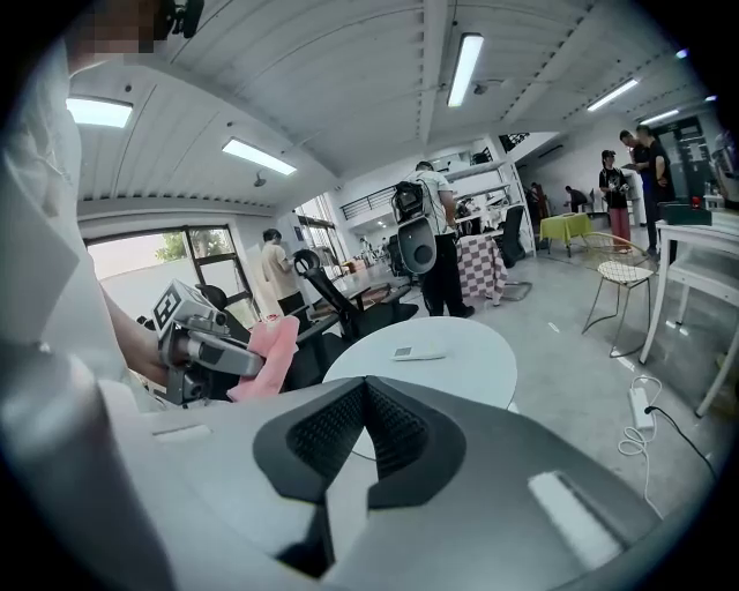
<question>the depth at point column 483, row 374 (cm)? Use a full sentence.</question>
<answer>The range from the camera to point column 483, row 374 is 29 cm.</answer>
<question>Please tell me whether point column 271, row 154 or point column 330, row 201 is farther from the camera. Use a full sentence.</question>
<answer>Comparing point column 271, row 154 with point column 330, row 201, the object at greater depth is point column 330, row 201.</answer>
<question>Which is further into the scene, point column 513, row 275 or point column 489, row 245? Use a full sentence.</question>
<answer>Given point column 513, row 275 and point column 489, row 245, the farther one from the lens is point column 513, row 275.</answer>
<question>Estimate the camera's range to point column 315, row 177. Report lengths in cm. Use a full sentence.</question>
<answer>In this image, the depth of point column 315, row 177 is roughly 325 cm.</answer>
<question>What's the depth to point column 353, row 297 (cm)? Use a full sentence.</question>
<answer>The camera sees point column 353, row 297 at a depth of 158 cm.</answer>
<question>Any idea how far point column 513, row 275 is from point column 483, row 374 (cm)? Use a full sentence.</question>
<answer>Going straight from point column 513, row 275 to point column 483, row 374 covers 264 cm.</answer>
